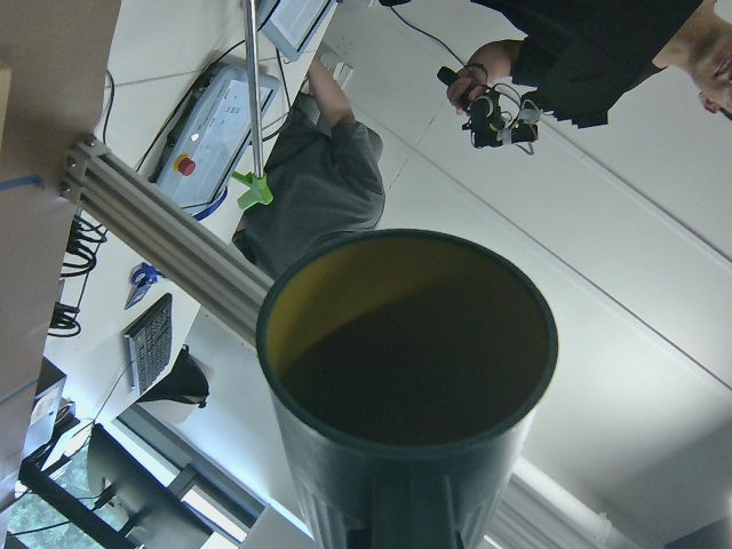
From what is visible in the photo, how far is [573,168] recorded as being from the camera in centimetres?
220.3

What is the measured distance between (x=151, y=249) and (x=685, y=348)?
8.037ft

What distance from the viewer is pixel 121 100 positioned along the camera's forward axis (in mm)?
709

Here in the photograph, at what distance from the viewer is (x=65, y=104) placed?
1.569 feet

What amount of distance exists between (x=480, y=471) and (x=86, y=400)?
1.387 meters

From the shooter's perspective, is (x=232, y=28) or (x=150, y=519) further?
(x=150, y=519)

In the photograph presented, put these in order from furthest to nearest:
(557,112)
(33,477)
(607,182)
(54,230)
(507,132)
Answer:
(607,182), (33,477), (507,132), (557,112), (54,230)

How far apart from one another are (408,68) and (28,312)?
1978 millimetres

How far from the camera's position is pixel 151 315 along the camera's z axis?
1.271 meters

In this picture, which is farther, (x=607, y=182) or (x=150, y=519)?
(x=607, y=182)

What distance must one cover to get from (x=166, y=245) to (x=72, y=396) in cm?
89.2

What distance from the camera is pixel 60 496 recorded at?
118.6 cm

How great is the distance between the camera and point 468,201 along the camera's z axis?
7.942ft

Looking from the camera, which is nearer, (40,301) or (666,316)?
(40,301)

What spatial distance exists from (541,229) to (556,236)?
0.230 ft

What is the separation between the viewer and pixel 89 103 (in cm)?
50.2

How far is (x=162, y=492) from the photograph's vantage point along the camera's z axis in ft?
3.517

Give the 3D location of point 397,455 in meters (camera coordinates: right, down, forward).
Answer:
(0.008, 0.047, 0.140)

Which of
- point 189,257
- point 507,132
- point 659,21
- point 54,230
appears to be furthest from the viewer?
point 507,132

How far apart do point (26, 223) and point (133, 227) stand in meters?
0.115

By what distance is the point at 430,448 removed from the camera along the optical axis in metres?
0.142

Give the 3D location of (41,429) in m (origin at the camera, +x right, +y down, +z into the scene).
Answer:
(-0.619, 0.290, 1.010)

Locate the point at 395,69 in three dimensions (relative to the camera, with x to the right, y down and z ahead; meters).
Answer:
(0.124, -0.903, 2.304)
